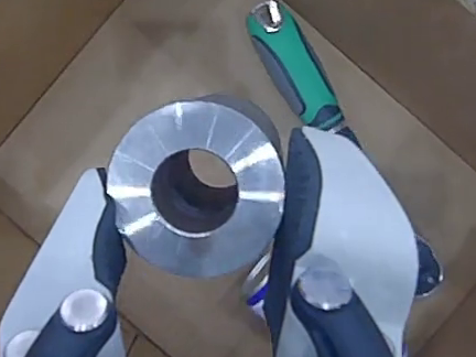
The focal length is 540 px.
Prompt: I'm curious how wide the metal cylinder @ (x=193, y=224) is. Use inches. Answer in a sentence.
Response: It measures about 1.4 in.

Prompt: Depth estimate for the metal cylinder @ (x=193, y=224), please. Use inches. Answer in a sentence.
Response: The camera is 4.4 in from the metal cylinder @ (x=193, y=224).

